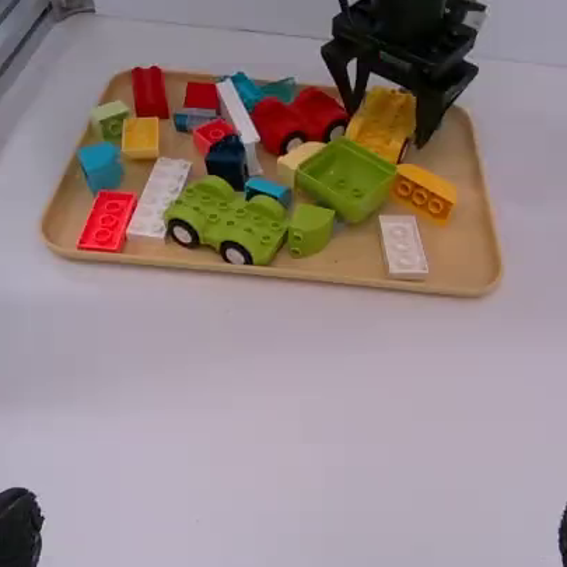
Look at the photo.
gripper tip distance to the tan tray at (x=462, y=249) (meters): 0.412
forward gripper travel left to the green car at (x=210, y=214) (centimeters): 36.2
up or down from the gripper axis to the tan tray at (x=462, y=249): down
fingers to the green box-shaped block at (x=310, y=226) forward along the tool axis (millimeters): 349
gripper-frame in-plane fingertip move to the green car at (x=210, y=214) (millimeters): 75 left, 47 down
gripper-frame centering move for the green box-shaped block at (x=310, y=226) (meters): 0.005 right, 0.052 down
